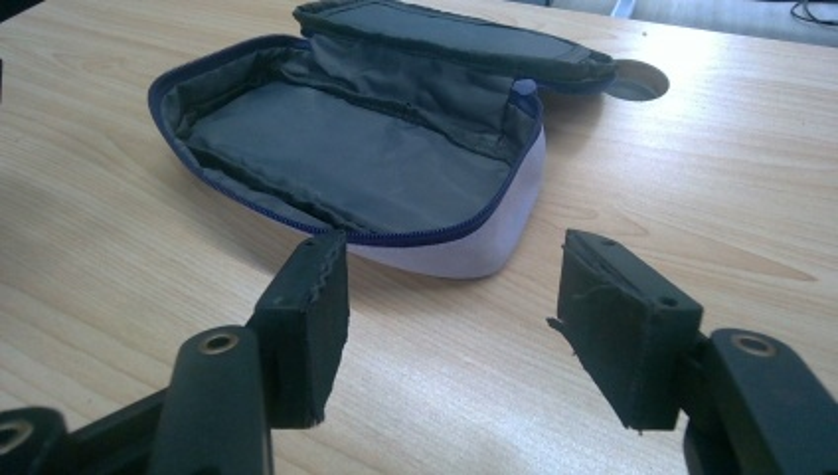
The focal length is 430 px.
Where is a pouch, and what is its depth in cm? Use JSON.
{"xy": [358, 125], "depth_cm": 26.5}
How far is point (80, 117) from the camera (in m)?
0.304
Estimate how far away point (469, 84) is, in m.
0.251
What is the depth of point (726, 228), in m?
0.214
